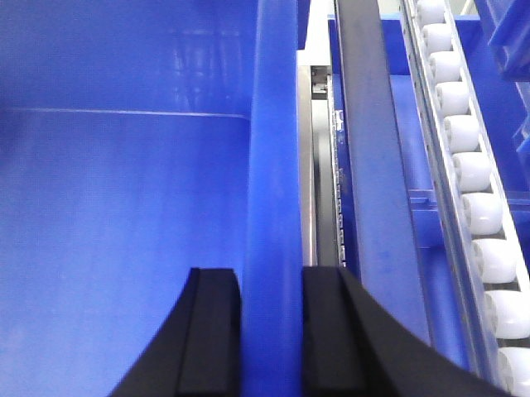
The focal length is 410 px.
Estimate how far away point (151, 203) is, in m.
0.278
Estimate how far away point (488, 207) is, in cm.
29.4
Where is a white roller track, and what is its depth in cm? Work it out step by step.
Position in the image: (472, 183)
Edges: (451, 202), (502, 188)
Apparent size = sqrt((502 - 451)^2 + (202 - 188)^2) = 53 px
True size: about 4.1 cm
Distance = focal length * true size / apparent size = 410 * 4.1 / 53 = 31.7 cm
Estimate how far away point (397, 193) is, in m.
0.287
